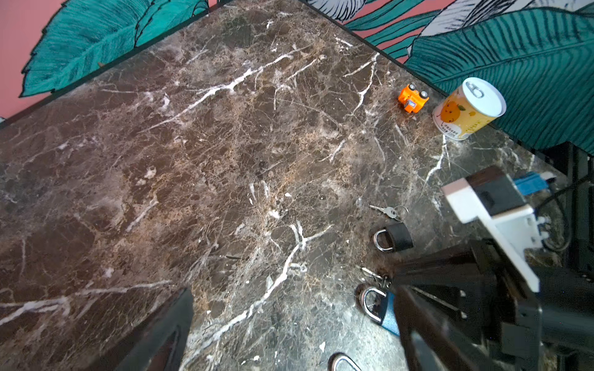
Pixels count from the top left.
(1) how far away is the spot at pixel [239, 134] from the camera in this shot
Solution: 30.7 centimetres
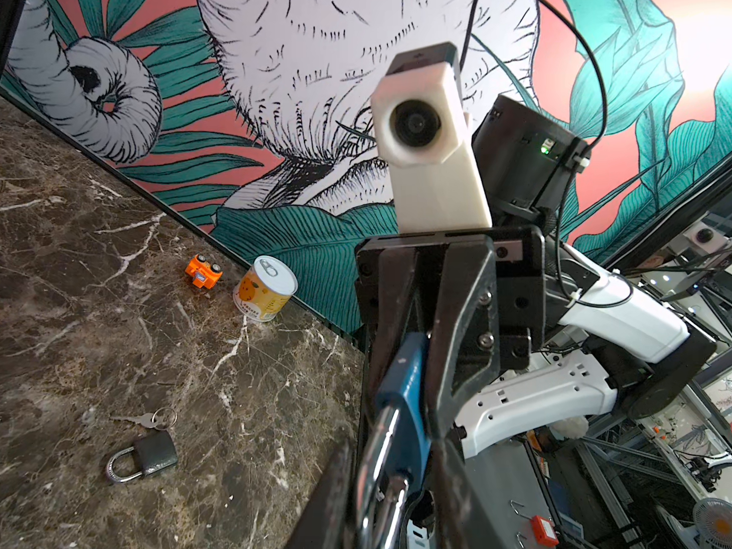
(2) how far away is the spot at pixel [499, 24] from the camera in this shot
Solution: 47.9 centimetres
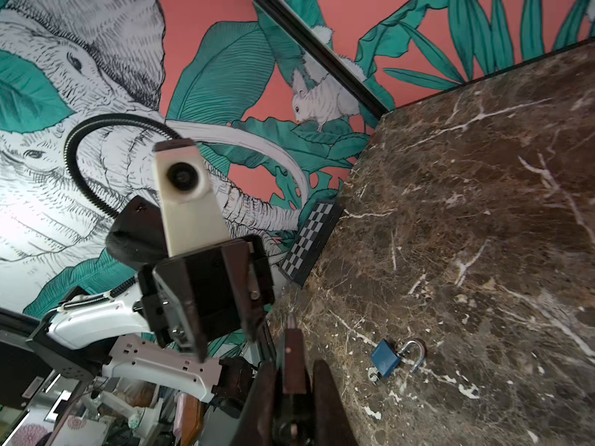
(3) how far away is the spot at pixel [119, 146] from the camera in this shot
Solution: 63.4 centimetres
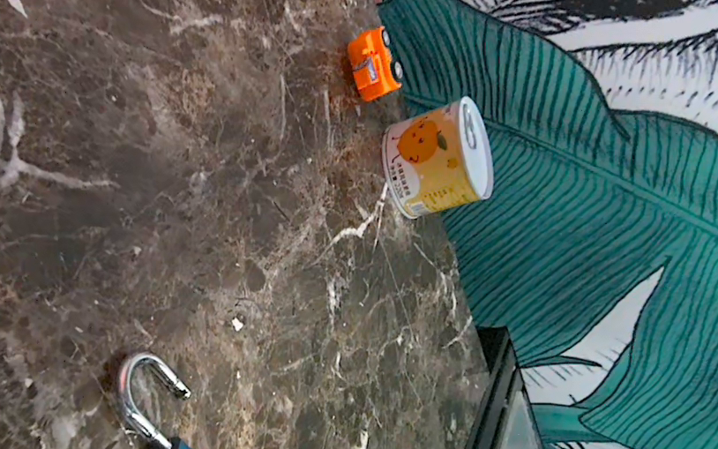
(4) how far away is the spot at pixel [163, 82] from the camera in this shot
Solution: 28.5 centimetres
